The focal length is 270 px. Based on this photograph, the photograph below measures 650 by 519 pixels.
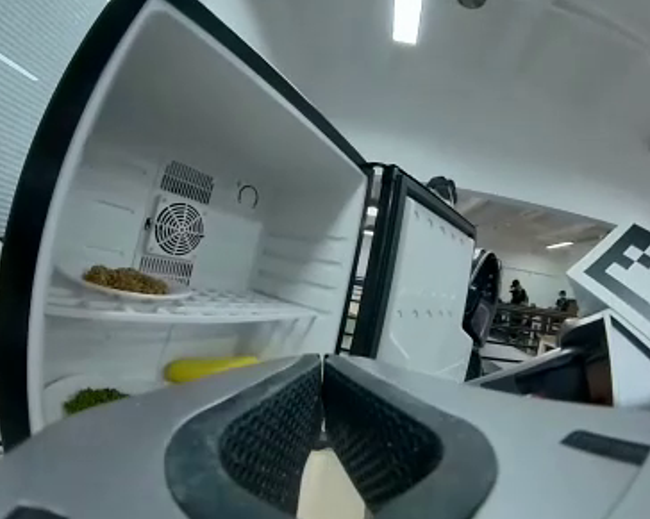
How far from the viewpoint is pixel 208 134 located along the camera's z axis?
0.334 meters

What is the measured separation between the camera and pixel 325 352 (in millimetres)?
420

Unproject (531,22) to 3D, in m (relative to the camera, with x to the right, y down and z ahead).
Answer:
(1.816, -1.945, 1.438)

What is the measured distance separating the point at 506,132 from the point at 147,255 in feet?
10.239

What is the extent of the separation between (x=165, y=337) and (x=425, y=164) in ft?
8.669

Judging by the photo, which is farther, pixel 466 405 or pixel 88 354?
pixel 88 354

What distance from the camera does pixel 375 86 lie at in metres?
2.559

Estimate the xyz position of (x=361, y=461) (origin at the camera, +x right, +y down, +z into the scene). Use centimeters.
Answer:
(1.3, 7.4, 8.9)

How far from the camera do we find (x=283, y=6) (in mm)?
1882

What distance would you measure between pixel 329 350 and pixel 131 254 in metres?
0.325

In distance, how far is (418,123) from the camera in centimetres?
247.4

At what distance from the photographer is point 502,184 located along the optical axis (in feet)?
7.538

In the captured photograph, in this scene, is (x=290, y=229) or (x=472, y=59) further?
(x=472, y=59)

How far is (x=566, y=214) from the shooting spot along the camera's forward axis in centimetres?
221.9

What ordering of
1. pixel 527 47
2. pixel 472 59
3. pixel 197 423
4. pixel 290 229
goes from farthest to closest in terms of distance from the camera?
pixel 472 59 → pixel 527 47 → pixel 290 229 → pixel 197 423

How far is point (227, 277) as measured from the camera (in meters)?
0.476

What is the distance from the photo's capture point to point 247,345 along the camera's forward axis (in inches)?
19.78

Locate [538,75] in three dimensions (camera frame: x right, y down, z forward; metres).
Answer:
(2.231, -1.793, 1.955)

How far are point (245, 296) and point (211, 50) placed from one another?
364 millimetres

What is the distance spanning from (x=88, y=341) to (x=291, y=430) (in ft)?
1.204

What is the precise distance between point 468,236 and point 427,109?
2446 millimetres

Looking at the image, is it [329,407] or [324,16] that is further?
[324,16]

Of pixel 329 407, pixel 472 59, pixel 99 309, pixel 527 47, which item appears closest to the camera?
pixel 329 407
